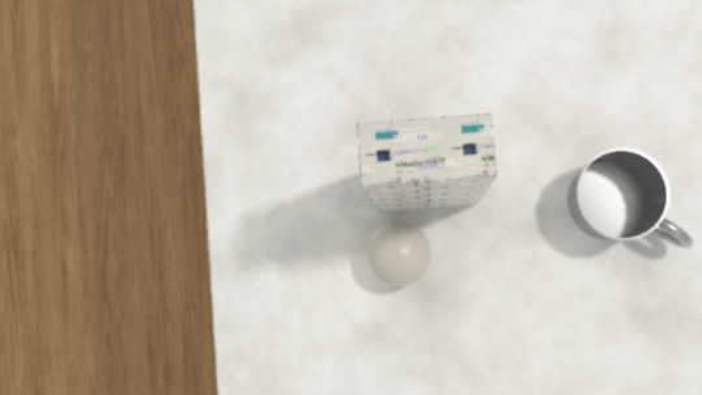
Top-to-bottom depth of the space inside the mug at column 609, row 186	6.1 centimeters
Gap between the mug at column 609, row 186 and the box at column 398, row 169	8.0 centimeters
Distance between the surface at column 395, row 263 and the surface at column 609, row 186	21.0 centimeters
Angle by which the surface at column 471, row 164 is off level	0 degrees
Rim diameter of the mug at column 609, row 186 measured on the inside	7.3 centimeters
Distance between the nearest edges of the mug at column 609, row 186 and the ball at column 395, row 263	12.8 centimeters
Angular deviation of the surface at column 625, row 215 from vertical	90 degrees
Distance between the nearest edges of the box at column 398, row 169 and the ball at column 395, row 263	1.2 centimeters
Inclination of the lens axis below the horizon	83 degrees
